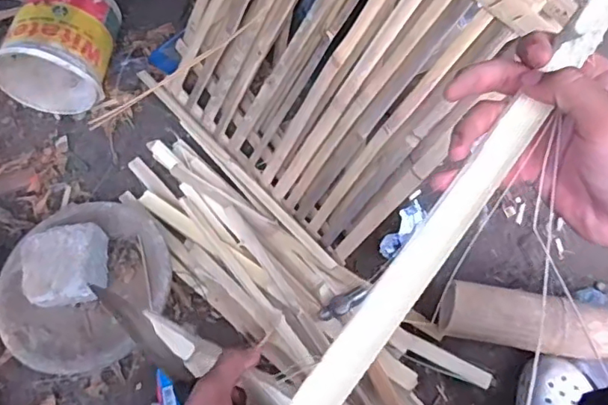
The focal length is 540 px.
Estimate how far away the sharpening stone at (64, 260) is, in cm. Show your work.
Endpoints: (21, 264), (108, 264)
Actual span: about 12.8 cm
Span in pixels = 108 - 21 = 87 px
Distance from the camera = focal length * actual span / span in pixels = 540 * 12.8 / 87 = 79.4 cm
